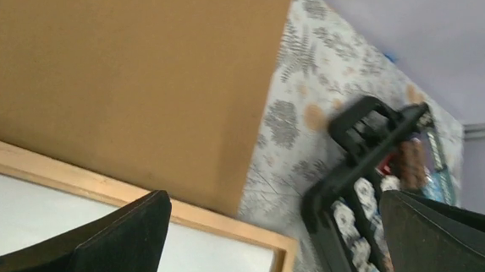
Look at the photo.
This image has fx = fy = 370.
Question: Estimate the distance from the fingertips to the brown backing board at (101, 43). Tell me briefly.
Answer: The gap is 10.0 inches.

